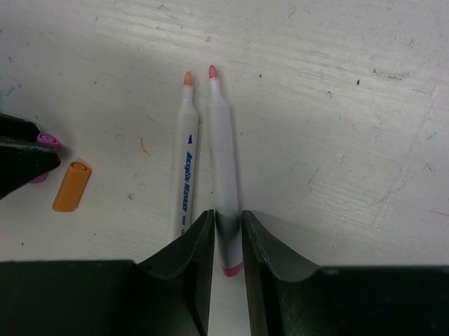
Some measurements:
How about the white pen near [220, 133], does it exceed 3 cm across? Return a boolean. False
What is the longest dimension of the orange pen cap near [75, 180]? (Unit: centimeters) 3.2
From the camera, how far is the white pen near [220, 133]? (Unit: centimeters) 14.0
The orange pen cap near [75, 180] to the pink cap near [229, 272], how far? (Unit: centimeters) 10.5
Check whether the width of the orange pen cap near [75, 180] is under 3 cm. Return a boolean. True
From the image, estimate how long the white pen near [220, 133] really is. (Unit: centimeters) 11.3
